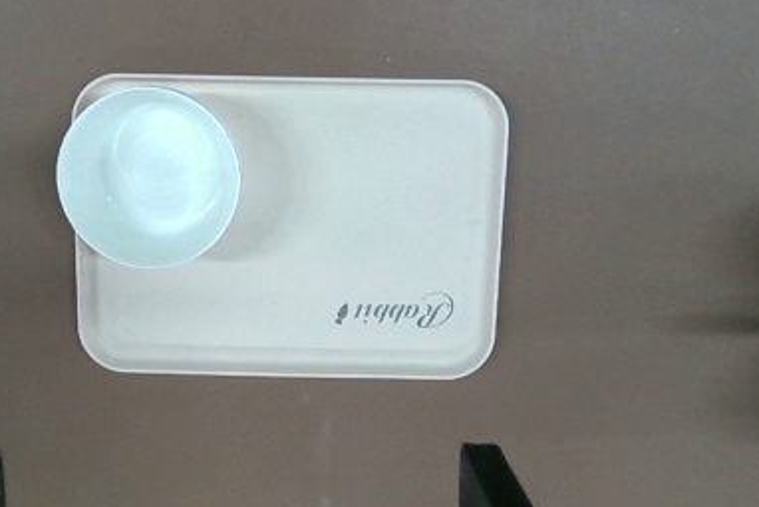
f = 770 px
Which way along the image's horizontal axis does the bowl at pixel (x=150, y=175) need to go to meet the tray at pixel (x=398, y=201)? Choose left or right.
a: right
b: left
a

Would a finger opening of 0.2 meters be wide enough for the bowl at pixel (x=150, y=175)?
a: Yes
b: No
a

